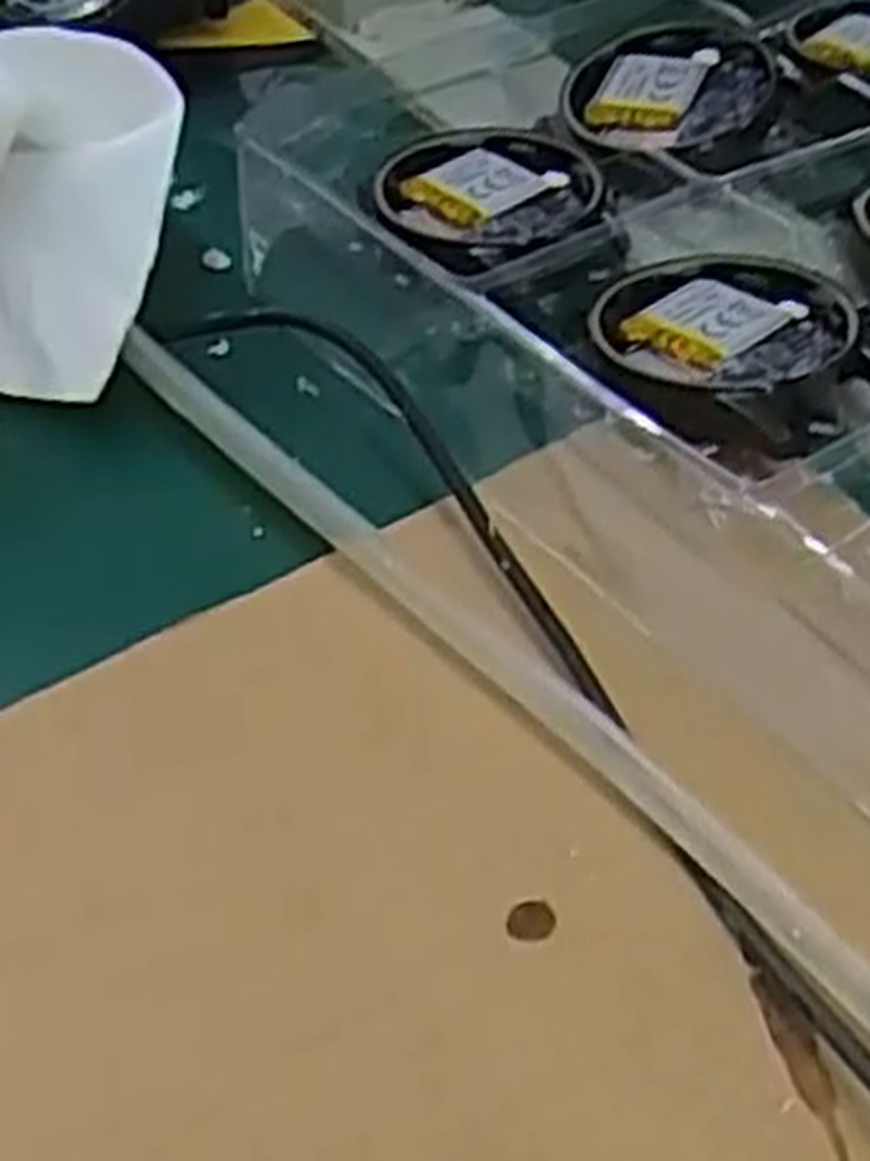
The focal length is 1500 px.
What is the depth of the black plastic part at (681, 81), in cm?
31.7
